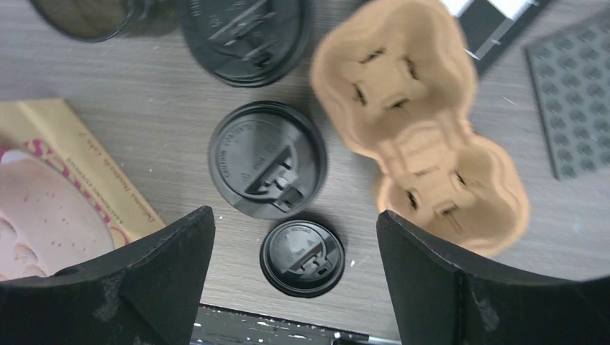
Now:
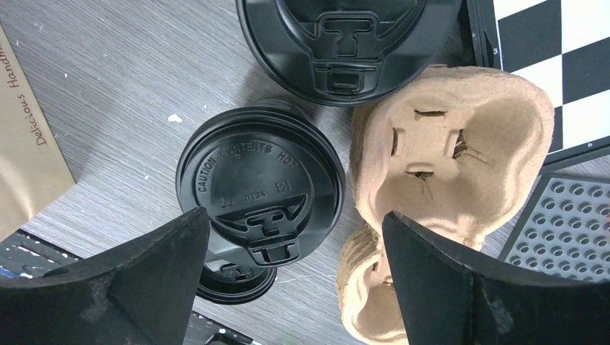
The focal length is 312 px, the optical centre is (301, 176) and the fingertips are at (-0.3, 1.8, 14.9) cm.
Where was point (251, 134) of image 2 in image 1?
[234, 122]
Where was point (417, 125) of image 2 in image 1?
[369, 71]
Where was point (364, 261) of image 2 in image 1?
[382, 184]
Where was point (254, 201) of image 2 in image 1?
[261, 167]
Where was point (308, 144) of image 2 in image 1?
[270, 111]
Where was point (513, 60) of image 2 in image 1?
out of view
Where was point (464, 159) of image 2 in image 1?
[420, 74]
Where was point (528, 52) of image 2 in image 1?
out of view
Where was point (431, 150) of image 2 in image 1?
[392, 82]
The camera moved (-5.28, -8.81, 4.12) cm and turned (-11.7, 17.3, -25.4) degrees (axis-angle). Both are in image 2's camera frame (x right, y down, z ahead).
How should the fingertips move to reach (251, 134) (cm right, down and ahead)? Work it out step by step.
Match in image 1: (234, 122)
Lens distortion: small
Without the rotation = (234, 122) rotated by (11.7, -17.3, 25.4) degrees = (172, -7)
Disparity in y = -7 - 134 = -141 px
Pixels from centre = -7 - 176 = -183 px
Depth = (focal length * move down - pixels from centre * move ahead) / disparity = (312 * (-8.81) - (-183) * 4.12) / (-141) = (-2748.72 - (-753.96)) / (-141) = -1994.76 / (-141) = 14.1 cm
Right of the camera = (x - centre x) * depth / focal length = (251 - 301) * 14.1 / 312 = -2.3 cm
Down from the camera = (y - centre y) * depth / focal length = (134 - 176) * 14.1 / 312 = -1.9 cm
From the fingertips = (right, down, depth) - fingertips = (-2.3, -1.9, 14.1) - (-0.3, 1.8, 14.9) = (-2.0, -3.7, -0.8) cm
Would the fingertips close on that exact spot? no
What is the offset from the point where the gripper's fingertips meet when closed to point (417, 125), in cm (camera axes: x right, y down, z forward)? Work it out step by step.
Match in image 1: (369, 71)
Lens distortion: small
Without the rotation = (369, 71) rotated by (11.7, -17.3, 25.4) degrees = (332, 24)
Disparity in y = 24 - 125 = -101 px
Pixels from centre = 24 - 176 = -152 px
Depth = (focal length * move down - pixels from centre * move ahead) / disparity = (312 * (-8.81) - (-152) * 4.12) / (-101) = (-2748.72 - (-626.24)) / (-101) = -2122.48 / (-101) = 21.0 cm
Right of the camera = (x - centre x) * depth / focal length = (417 - 301) * 21.0 / 312 = 7.8 cm
Down from the camera = (y - centre y) * depth / focal length = (125 - 176) * 21.0 / 312 = -3.4 cm
From the fingertips = (right, down, depth) - fingertips = (7.8, -3.4, 21.0) - (-0.3, 1.8, 14.9) = (8.1, -5.2, 6.1) cm
Would the fingertips close on that exact spot? no
